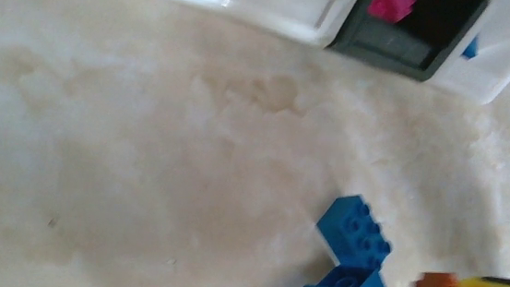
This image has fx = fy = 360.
With fingers that open to 1.9 cm, is the blue brick @ x=348, y=227 too wide for the gripper to close around it?
Answer: Yes
which direction does the blue brick @ x=348, y=227 have to move sideways to be centered in the pic?
Answer: Left
